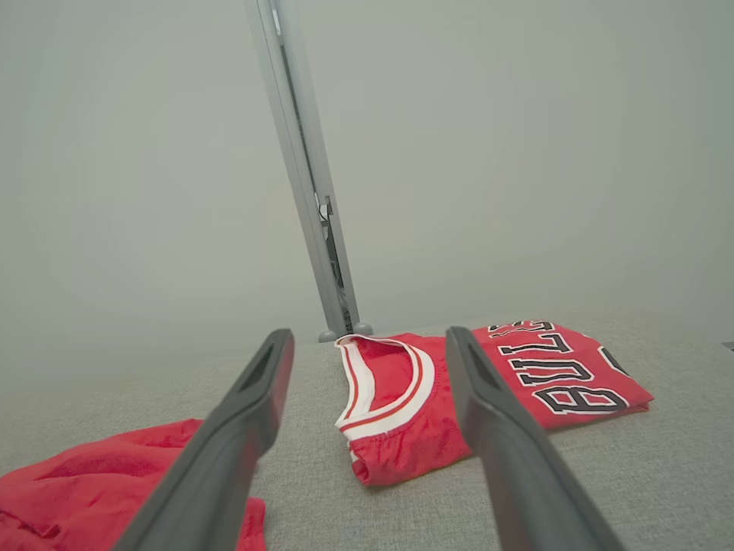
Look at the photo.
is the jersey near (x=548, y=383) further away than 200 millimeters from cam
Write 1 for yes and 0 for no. 1
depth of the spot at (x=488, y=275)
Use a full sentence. The spot at (x=488, y=275) has a depth from the camera of 755 millimeters.
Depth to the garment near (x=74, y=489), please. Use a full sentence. Seen from the camera, the garment near (x=74, y=489) lies at a depth of 214 millimeters.
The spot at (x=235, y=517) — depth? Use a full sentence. The distance between the lens and the spot at (x=235, y=517) is 69 millimeters.
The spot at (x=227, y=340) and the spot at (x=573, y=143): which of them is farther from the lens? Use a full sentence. Comparing how far the spot at (x=227, y=340) and the spot at (x=573, y=143) are from the camera, the farther is the spot at (x=227, y=340).
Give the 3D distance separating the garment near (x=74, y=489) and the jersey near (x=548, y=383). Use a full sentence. The direct distance between the garment near (x=74, y=489) and the jersey near (x=548, y=383) works out to 330 millimeters.
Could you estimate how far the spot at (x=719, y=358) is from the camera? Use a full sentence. The spot at (x=719, y=358) sits 341 millimeters from the camera.
